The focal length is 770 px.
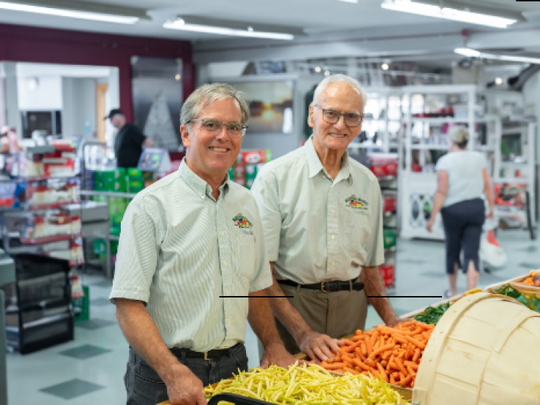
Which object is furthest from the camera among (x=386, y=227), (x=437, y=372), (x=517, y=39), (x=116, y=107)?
(x=116, y=107)

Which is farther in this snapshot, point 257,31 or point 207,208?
point 257,31

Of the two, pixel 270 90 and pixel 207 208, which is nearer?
pixel 207 208

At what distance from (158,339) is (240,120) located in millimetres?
793

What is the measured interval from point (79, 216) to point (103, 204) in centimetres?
143

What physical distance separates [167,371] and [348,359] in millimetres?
844

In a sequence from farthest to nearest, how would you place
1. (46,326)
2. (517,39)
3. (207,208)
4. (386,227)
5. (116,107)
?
(116,107)
(517,39)
(386,227)
(46,326)
(207,208)

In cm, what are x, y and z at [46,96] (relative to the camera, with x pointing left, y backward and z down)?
(525, -1806, -251)

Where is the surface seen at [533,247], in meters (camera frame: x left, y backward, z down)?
(-4.15, -12.22, 0.70)

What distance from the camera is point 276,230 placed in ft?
11.3

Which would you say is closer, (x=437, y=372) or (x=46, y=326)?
(x=437, y=372)

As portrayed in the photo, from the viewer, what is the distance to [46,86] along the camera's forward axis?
18044 millimetres

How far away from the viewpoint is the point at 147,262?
2500 millimetres

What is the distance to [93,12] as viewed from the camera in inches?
336

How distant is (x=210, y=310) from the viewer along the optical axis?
8.55ft

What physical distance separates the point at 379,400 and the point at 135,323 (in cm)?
82

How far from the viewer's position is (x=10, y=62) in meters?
10.8

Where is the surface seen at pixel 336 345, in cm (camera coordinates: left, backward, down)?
(-27, -312, 58)

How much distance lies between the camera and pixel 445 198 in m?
8.11

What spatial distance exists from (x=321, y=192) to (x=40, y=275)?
4015mm

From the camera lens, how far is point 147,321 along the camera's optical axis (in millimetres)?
2455

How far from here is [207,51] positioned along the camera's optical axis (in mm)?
13188

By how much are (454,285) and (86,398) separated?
14.3ft
